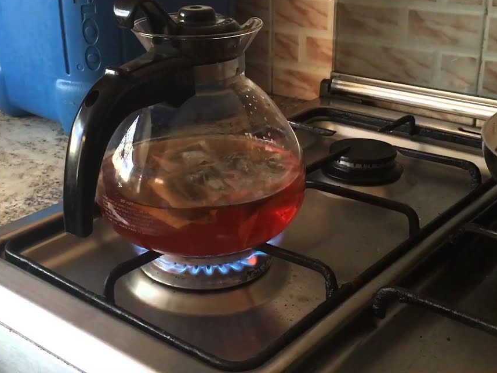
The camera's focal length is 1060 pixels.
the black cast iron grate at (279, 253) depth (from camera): 80 cm
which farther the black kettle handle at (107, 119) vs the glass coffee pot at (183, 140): The glass coffee pot
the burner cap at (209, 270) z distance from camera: 81 cm
